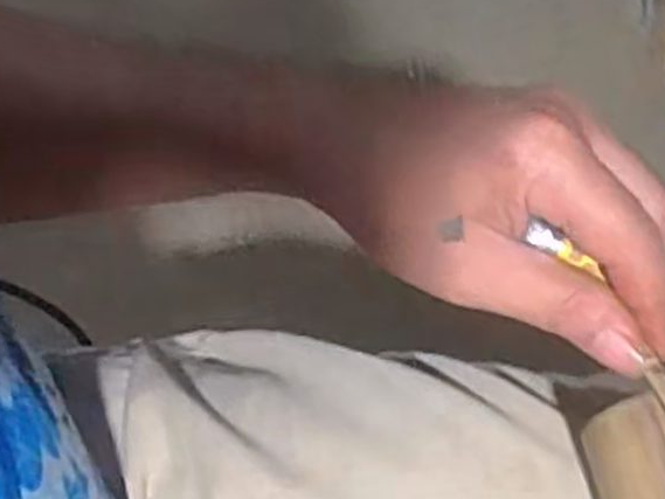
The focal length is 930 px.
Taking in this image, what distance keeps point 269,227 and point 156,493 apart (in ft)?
2.11

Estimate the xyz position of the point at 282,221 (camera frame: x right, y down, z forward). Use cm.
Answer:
(-5.2, -3.0, 101.8)

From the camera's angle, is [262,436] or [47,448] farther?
[262,436]

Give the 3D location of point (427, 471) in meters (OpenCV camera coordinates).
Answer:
(0.037, 0.087, 0.364)

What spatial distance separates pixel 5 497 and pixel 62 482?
3.9 centimetres

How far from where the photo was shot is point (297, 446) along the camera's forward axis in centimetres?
38.7

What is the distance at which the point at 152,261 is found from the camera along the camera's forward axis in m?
1.03

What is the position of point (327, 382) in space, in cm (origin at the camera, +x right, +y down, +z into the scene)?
(-0.1, 5.9, 41.3)

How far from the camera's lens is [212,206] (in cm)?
101.4

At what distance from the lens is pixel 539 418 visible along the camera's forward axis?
1.191 ft

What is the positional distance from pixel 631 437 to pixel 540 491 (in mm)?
62

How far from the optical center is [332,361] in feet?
1.39

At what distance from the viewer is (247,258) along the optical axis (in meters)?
1.02

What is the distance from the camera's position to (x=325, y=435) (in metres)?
0.39

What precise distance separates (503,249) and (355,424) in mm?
130

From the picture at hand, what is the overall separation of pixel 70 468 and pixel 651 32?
95.3 centimetres

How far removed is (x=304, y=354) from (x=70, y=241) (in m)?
0.65

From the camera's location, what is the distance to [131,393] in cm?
42.4

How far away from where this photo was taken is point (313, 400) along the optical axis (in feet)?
1.33
